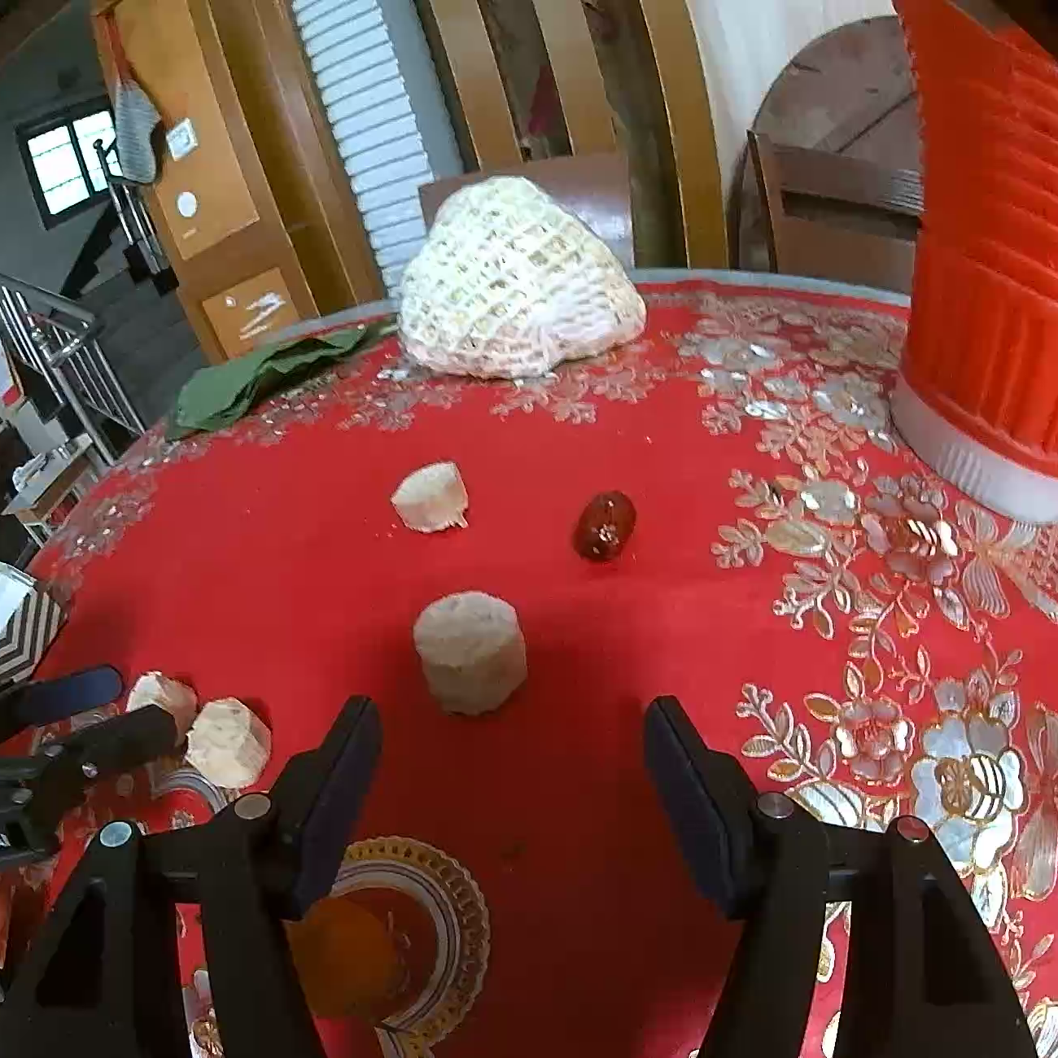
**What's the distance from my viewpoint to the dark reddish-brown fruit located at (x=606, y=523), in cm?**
17.0

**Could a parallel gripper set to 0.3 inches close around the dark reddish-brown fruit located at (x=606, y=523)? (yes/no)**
No.

